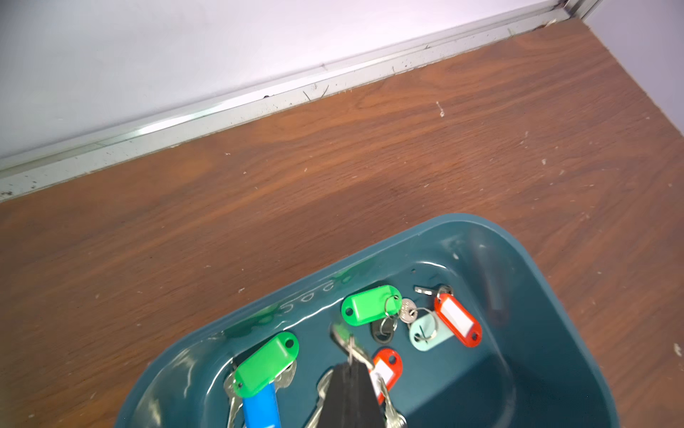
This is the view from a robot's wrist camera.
### To place the dark teal storage box seen at [528, 379] at the green-tagged key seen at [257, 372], which direction across the image would it travel, left or right?
left

### I need to know whether the green-tagged key is narrow enough for fingers that open to 0.9 cm. Is it? Reply YES or NO.
NO

